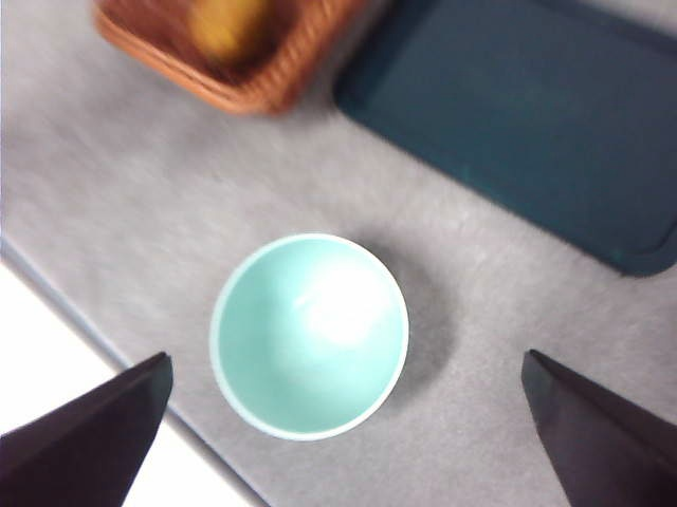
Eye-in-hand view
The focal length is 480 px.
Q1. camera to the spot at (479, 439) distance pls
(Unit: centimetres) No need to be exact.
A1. It's roughly 29 centimetres from the lens.

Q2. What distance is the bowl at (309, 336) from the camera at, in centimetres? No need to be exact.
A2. Roughly 33 centimetres from the viewpoint.

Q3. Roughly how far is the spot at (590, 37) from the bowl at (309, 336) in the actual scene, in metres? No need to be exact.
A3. The distance is about 0.29 metres.

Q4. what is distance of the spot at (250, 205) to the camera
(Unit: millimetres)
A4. 372 millimetres from the camera.

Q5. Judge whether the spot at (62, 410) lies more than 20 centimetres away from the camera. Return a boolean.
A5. false

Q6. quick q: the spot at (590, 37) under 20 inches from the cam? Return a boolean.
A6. true

